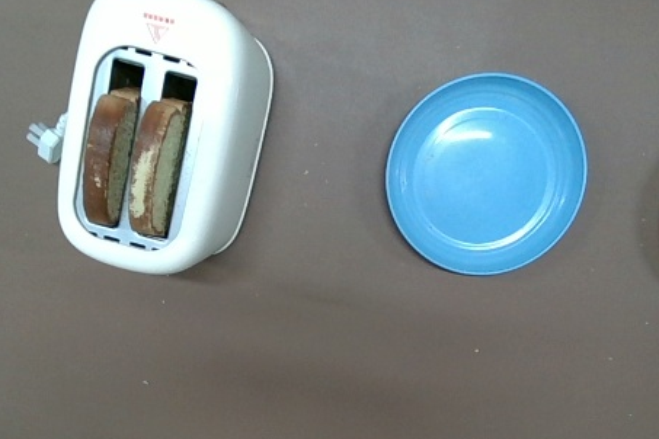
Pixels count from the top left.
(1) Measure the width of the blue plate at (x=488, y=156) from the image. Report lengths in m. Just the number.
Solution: 0.20
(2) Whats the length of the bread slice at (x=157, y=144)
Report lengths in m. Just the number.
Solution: 0.10
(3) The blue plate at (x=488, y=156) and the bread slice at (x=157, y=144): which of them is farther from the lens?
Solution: blue plate
